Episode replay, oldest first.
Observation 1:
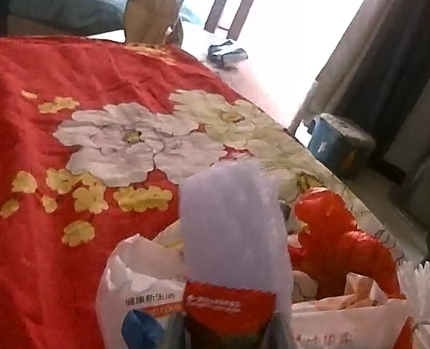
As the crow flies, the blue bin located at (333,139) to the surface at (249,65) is sixty-five centimetres.
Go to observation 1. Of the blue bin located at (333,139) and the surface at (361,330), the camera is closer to the surface at (361,330).
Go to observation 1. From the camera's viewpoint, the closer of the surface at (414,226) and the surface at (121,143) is the surface at (121,143).
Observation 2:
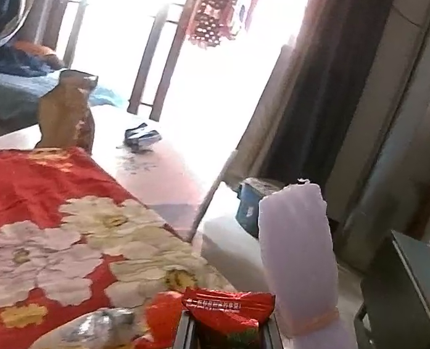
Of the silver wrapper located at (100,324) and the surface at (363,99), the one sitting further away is the surface at (363,99).
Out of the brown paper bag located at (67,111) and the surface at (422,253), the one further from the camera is the surface at (422,253).
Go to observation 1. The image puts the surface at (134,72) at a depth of fifty-one centimetres.
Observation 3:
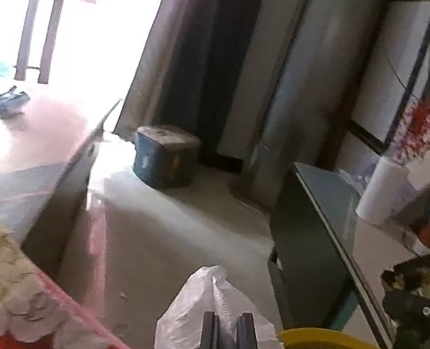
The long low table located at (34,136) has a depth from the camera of one hundred one centimetres.
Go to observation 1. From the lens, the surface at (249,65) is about one hundred forty-two centimetres away.
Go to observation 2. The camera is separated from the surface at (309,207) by eighteen centimetres.
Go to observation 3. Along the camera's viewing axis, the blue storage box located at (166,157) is one hundred eighty-one centimetres out.
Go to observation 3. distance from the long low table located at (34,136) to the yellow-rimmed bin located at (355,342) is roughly ninety-seven centimetres
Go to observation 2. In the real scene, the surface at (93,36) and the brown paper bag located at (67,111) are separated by one hundred eighty-five centimetres, point to point.
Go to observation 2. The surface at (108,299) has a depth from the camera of thirty-six centimetres.
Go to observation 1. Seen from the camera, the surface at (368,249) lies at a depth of twenty-four centimetres.
